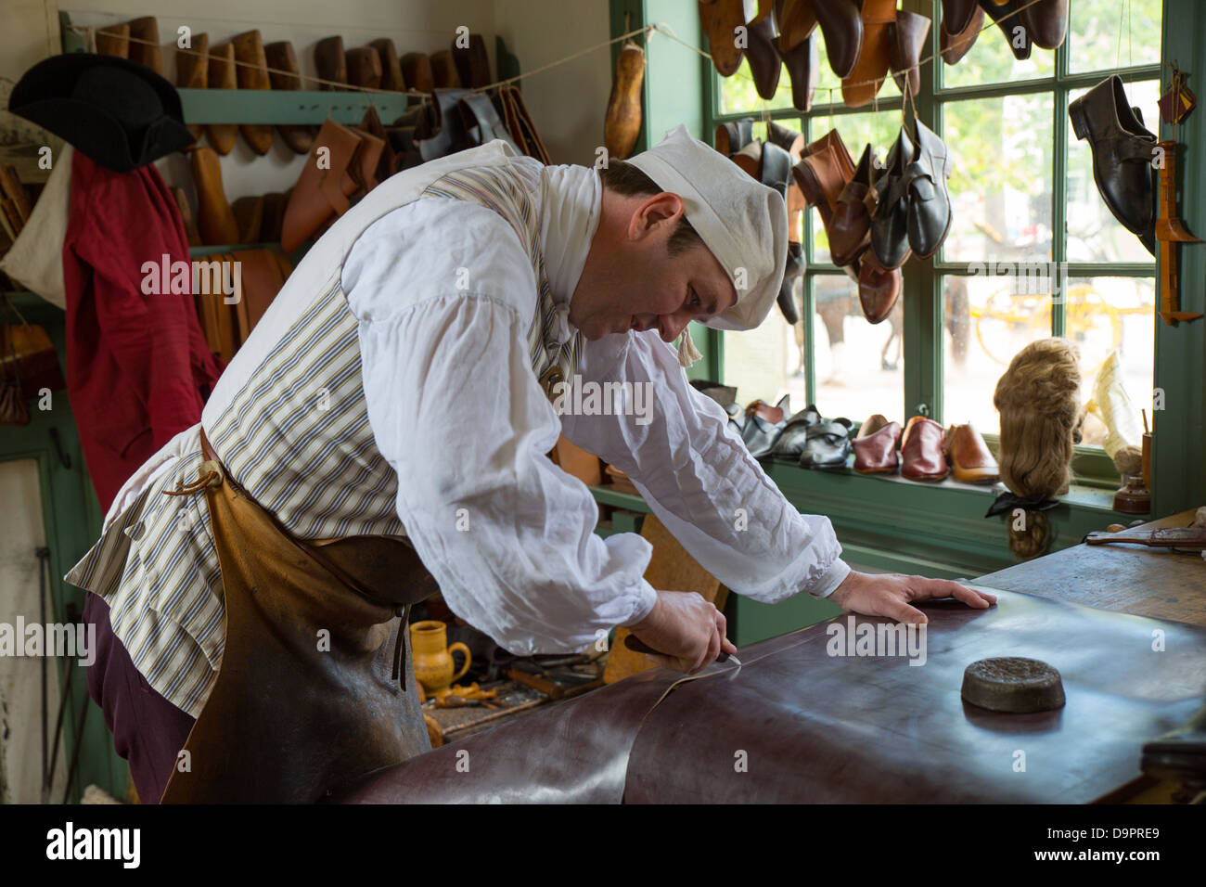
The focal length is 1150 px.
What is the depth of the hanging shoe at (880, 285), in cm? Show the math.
Edges: (871, 249), (871, 323)
Actual size across the view ≈ 20.6 cm
Apparent size = 323 − 249 = 74 px
Depth = focal length × actual size ÷ apparent size = 1150 × 20.6 ÷ 74 = 320.1 cm
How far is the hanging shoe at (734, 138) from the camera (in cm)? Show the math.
Edges: (732, 121), (732, 158)
Actual size across the view ≈ 11.1 cm
Apparent size = 158 − 121 = 37 px
Depth = focal length × actual size ÷ apparent size = 1150 × 11.1 ÷ 37 = 345.0 cm
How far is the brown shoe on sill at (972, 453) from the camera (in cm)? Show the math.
Edges: (967, 423), (967, 483)
Actual size across the view ≈ 15.8 cm
Apparent size = 483 − 423 = 60 px
Depth = focal length × actual size ÷ apparent size = 1150 × 15.8 ÷ 60 = 302.8 cm
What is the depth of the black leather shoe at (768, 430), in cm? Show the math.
Edges: (788, 394), (755, 457)
Actual size across the view ≈ 22.0 cm
Apparent size = √((788 − 755)² + (457 − 394)²) = 71 px
Depth = focal length × actual size ÷ apparent size = 1150 × 22.0 ÷ 71 = 356.3 cm
